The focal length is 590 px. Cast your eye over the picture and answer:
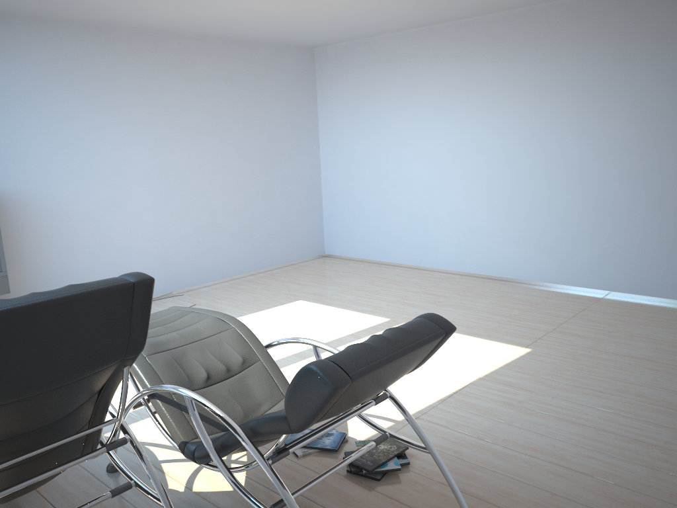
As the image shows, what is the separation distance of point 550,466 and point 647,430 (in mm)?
735

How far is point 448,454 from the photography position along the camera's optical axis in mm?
3143

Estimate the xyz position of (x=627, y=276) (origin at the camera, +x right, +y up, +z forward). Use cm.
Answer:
(288, -22, 584)

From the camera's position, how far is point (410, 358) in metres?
2.24

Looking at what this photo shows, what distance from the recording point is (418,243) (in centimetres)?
748

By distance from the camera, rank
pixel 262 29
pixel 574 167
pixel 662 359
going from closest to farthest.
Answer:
pixel 662 359 → pixel 574 167 → pixel 262 29

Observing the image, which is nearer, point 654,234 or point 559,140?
point 654,234

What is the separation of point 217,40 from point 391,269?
3.52m

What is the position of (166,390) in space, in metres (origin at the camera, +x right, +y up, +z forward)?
(-0.75, -0.60, 2.57)

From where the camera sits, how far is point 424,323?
2.34 metres

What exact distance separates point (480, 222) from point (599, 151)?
1.53 m

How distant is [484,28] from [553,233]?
7.69 ft

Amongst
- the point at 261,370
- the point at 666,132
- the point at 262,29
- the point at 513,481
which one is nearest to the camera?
the point at 513,481

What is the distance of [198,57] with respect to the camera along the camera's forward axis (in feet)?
22.2

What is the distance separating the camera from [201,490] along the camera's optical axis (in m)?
2.91

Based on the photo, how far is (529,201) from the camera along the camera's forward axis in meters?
6.39

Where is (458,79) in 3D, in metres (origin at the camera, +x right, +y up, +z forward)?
(1.37, 2.00, 6.72)

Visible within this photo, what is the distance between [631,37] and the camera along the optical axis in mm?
5456

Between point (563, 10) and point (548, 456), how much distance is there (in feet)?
15.0

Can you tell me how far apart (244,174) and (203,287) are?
150cm

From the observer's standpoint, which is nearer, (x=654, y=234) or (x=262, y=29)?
(x=654, y=234)

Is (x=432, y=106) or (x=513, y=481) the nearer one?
(x=513, y=481)

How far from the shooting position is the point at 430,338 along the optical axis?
226 cm
